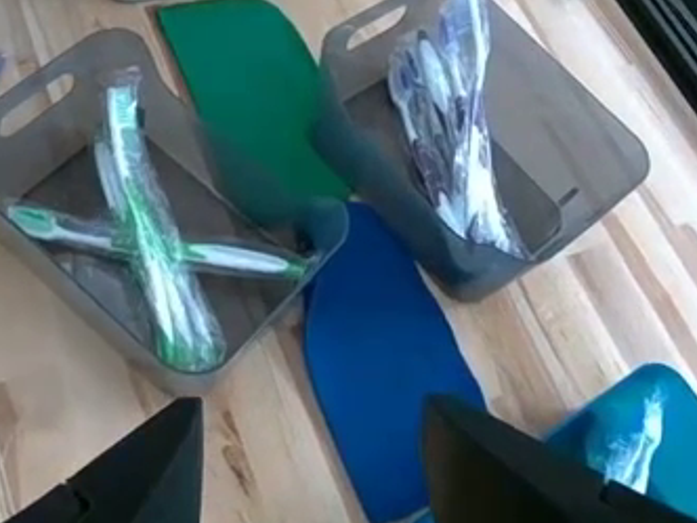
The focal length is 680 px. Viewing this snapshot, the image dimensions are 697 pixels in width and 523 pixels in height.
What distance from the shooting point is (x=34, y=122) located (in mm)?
390

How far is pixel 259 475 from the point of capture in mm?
390

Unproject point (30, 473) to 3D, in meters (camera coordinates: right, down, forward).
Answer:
(-0.178, 0.119, 0.357)

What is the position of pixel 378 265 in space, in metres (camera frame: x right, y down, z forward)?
(0.019, 0.003, 0.468)

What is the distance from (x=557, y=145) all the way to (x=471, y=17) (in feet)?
0.354

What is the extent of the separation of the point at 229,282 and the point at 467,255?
147mm

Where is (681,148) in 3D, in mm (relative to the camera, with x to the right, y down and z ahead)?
(264, -90, 591)

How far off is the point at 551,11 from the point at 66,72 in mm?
426

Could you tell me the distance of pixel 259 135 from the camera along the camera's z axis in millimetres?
495

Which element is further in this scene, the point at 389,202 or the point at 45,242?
the point at 389,202

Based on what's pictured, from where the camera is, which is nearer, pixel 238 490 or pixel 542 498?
pixel 542 498

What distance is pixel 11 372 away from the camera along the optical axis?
1.238ft

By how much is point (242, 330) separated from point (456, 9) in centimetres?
26.1

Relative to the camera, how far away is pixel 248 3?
0.546 metres

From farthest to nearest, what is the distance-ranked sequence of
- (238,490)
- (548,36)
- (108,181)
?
1. (548,36)
2. (108,181)
3. (238,490)

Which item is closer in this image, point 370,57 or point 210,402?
point 210,402

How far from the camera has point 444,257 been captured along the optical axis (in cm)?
44.9

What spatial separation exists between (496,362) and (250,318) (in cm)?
16.5

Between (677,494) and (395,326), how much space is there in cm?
20.0

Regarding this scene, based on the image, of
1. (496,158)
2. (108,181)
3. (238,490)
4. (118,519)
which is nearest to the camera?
(118,519)

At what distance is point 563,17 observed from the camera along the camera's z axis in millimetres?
627

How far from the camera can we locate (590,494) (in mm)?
74

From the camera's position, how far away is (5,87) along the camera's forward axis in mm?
461
